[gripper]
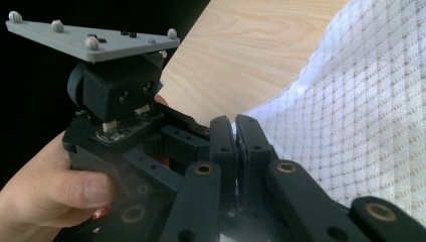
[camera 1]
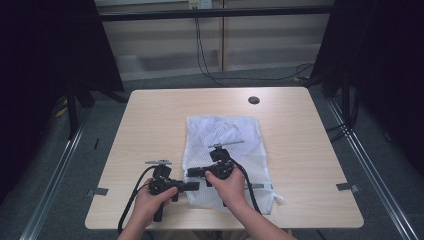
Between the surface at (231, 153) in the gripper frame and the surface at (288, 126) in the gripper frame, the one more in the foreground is the surface at (231, 153) in the gripper frame.
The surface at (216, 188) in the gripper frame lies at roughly 0.060 m from the camera.
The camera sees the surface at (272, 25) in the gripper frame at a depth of 0.257 m.
